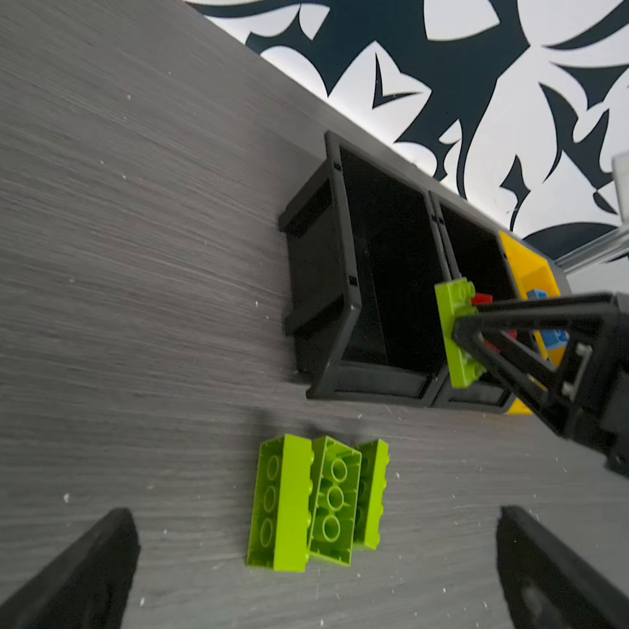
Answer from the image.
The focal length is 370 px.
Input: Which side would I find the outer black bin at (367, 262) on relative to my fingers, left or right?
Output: right
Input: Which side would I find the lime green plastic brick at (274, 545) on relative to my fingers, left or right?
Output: left
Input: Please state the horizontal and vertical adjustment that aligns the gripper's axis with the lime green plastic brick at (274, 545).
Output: left by 0.7 inches, then down by 3.7 inches
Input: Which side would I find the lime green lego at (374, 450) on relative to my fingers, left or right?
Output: right
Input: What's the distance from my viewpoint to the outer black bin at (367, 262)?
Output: ~14.6 inches
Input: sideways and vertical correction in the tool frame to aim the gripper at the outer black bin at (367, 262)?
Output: right by 2.3 inches, then down by 1.2 inches
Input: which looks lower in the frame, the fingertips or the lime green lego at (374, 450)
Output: the fingertips
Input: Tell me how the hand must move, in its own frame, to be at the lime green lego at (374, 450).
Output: right by 1.8 inches, then down by 4.0 inches, then forward by 5.0 inches
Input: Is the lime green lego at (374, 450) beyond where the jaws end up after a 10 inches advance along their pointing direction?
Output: nope
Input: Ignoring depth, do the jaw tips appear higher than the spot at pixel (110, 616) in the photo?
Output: yep
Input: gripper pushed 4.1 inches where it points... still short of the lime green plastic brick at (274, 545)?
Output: nope
